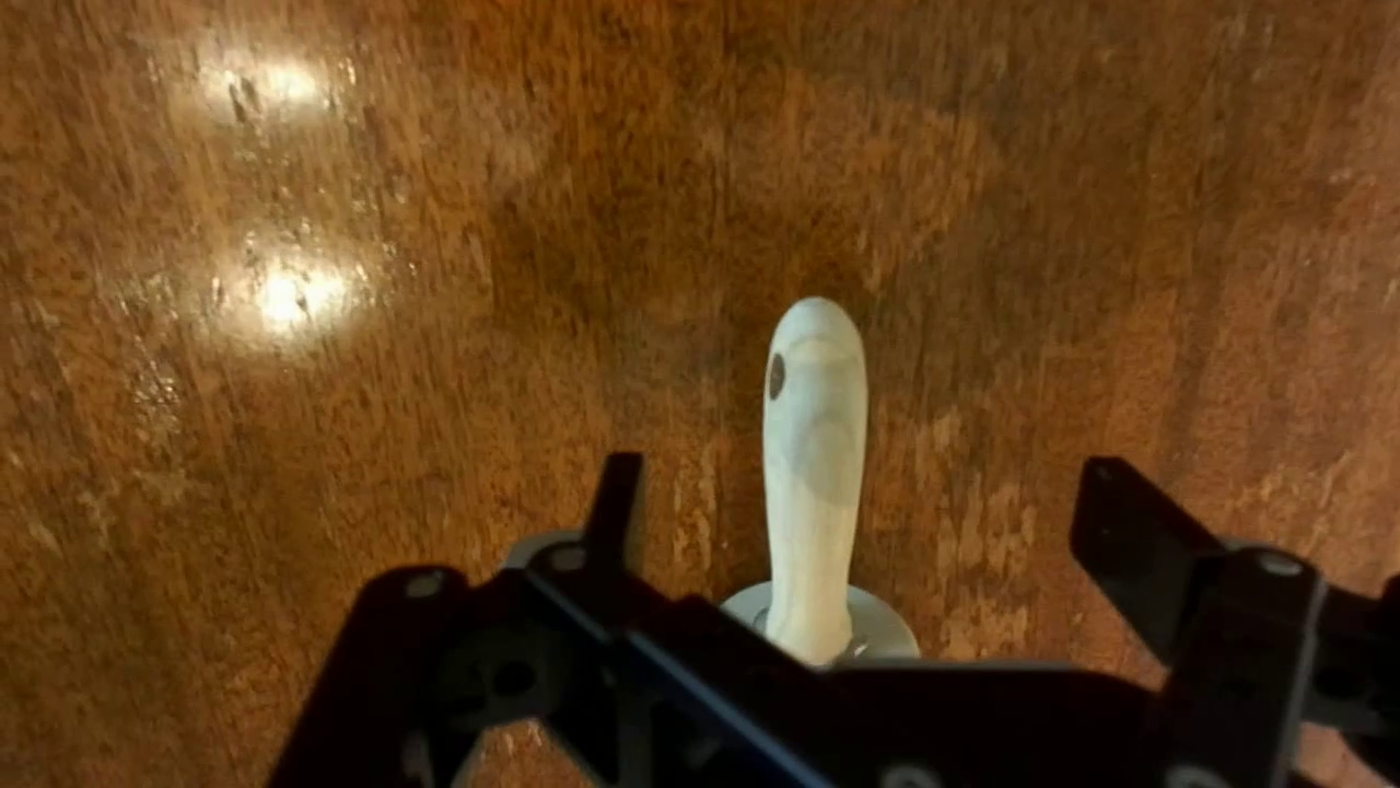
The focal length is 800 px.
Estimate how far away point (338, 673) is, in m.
0.091
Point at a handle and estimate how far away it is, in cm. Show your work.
Pixel: (818, 395)
Edges: (764, 477), (861, 484)
Apparent size = sqrt((861 - 764)^2 + (484 - 477)^2) = 97 px
Actual size ≈ 2.2 cm
Depth = focal length * actual size / apparent size = 800 * 2.2 / 97 = 18.1 cm
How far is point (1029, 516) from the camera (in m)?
0.241
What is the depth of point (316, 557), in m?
0.206
